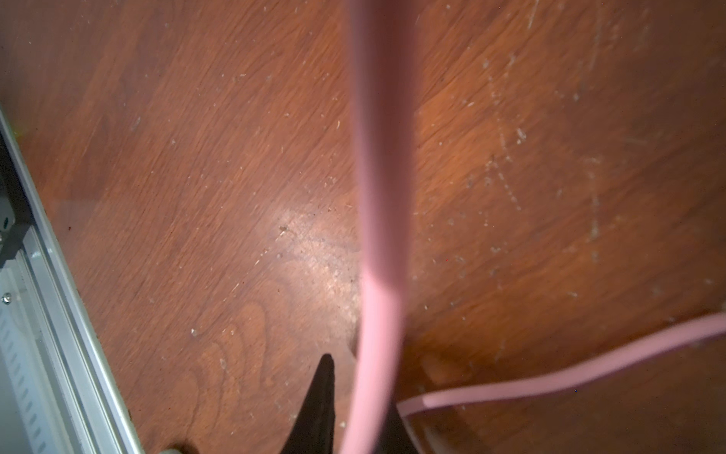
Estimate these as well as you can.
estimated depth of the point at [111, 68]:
16.5cm.
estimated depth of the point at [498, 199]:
9.1cm.
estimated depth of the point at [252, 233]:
12.7cm.
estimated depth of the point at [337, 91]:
11.0cm.
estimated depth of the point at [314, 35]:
11.3cm.
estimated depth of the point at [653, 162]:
7.9cm.
